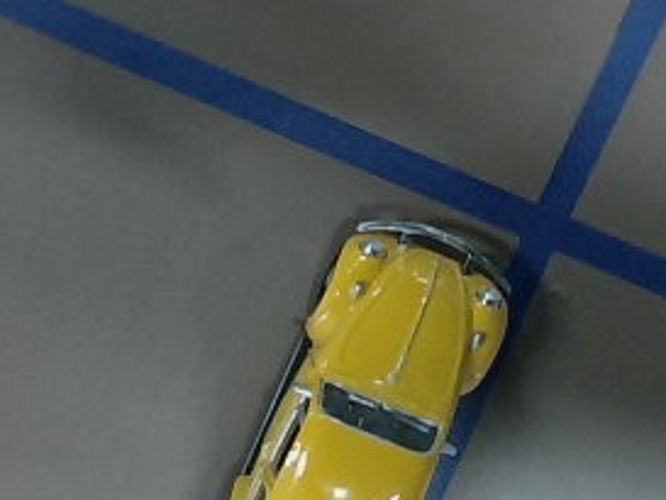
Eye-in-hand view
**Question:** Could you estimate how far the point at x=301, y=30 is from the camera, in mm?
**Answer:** 268 mm

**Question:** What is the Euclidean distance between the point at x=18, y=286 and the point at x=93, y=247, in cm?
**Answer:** 2.1 cm

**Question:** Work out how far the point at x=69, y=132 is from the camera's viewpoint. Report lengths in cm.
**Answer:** 27.0 cm

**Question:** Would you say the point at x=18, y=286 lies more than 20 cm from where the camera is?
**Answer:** yes

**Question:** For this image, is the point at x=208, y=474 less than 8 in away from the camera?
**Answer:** no

